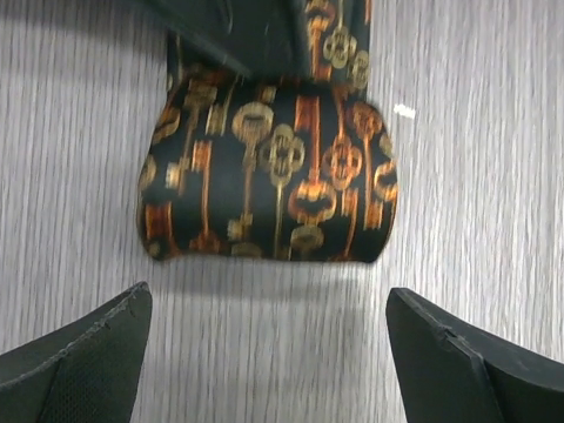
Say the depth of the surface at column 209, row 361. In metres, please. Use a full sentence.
Looking through the camera, the surface at column 209, row 361 is about 0.159 m away.
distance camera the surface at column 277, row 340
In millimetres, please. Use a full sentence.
Measured from the camera, the surface at column 277, row 340 is 163 mm away.
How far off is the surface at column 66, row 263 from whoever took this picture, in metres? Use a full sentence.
Along the camera's viewing axis, the surface at column 66, row 263 is 0.157 m out.
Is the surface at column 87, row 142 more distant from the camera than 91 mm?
yes
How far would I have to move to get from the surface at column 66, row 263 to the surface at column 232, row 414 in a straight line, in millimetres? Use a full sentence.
Measured point to point, the surface at column 66, row 263 and the surface at column 232, row 414 are 78 mm apart.
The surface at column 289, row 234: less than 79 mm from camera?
no
